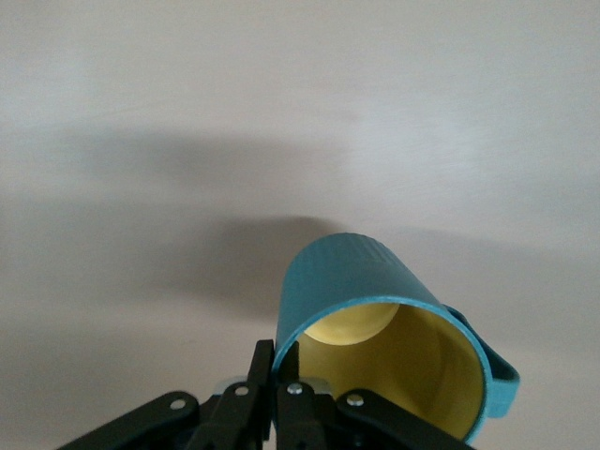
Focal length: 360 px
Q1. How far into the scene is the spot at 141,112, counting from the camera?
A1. About 27.6 cm.

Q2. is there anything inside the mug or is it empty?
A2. it looks empty

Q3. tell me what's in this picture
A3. a black gripper is at the rim of a blue mug with a yellow inside, against a plain pale surface.

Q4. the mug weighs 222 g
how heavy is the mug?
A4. 222 g

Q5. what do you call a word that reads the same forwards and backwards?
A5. a word like that is called a palindrome.

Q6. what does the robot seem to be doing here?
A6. it seems to be gripping a mug by its rim, either to pick it up or put it down.

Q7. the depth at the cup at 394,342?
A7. About 21.6 cm.

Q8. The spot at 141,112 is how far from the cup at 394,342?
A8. About 24.5 cm.

